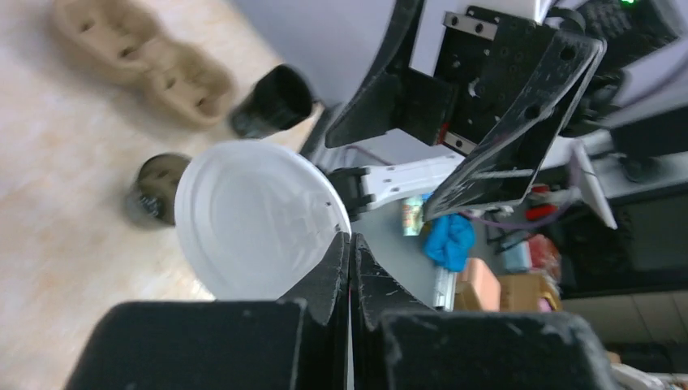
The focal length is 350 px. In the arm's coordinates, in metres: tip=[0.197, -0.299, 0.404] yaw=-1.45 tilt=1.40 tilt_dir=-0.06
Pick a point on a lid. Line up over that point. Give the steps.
Lid: at (261, 215)
Spot straight below the gripper: (104, 316)
Gap right in the image: about -0.022 m (as if seen from straight overhead; perspective puts the point's pixel right of the landing spot)
Gap up in the image: about 0.015 m
Image right, in the arm's axes = (cos(yaw), sin(yaw)) = (cos(-1.45), sin(-1.45)) = (0.121, -0.993)
Image up, in the arm's axes = (-sin(yaw), cos(yaw)) = (0.993, 0.121)
Move = gap right * image right + gap up * image up = -0.022 * (0.121, -0.993) + 0.015 * (0.993, 0.121) = (0.012, 0.024) m
Target = tip + move = (0.197, -0.299) + (0.012, 0.024) = (0.209, -0.275) m
Distance to move = sqrt(0.012^2 + 0.024^2) = 0.027 m
Lined up before moving (within 0.02 m)? 0.027 >= 0.02, so no
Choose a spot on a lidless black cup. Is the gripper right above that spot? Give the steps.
Lidless black cup: at (276, 107)
Spot straight below the gripper: (104, 316)
Gap right in the image: about 0.113 m
Gap up in the image: about 0.292 m
Image right, in the arm's axes = (cos(yaw), sin(yaw)) = (cos(-1.45), sin(-1.45)) = (0.121, -0.993)
Image up, in the arm's axes = (-sin(yaw), cos(yaw)) = (0.993, 0.121)
Move = gap right * image right + gap up * image up = 0.113 * (0.121, -0.993) + 0.292 * (0.993, 0.121) = (0.304, -0.077) m
Target = tip + move = (0.197, -0.299) + (0.304, -0.077) = (0.501, -0.376) m
Distance to move = sqrt(0.304^2 + (-0.077)^2) = 0.314 m
Lined up (within 0.02 m)? 0.314 >= 0.02, so no
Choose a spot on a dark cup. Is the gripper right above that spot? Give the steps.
Dark cup: at (151, 195)
Spot straight below the gripper: (104, 316)
Gap right in the image: about -0.008 m (as if seen from straight overhead; perspective puts the point's pixel right of the landing spot)
Gap up in the image: about 0.119 m
Image right, in the arm's axes = (cos(yaw), sin(yaw)) = (cos(-1.45), sin(-1.45)) = (0.121, -0.993)
Image up, in the arm's axes = (-sin(yaw), cos(yaw)) = (0.993, 0.121)
Move = gap right * image right + gap up * image up = -0.008 * (0.121, -0.993) + 0.119 * (0.993, 0.121) = (0.117, 0.022) m
Target = tip + move = (0.197, -0.299) + (0.117, 0.022) = (0.314, -0.277) m
Distance to move = sqrt(0.117^2 + 0.022^2) = 0.119 m
Lined up (within 0.02 m)? 0.119 >= 0.02, so no
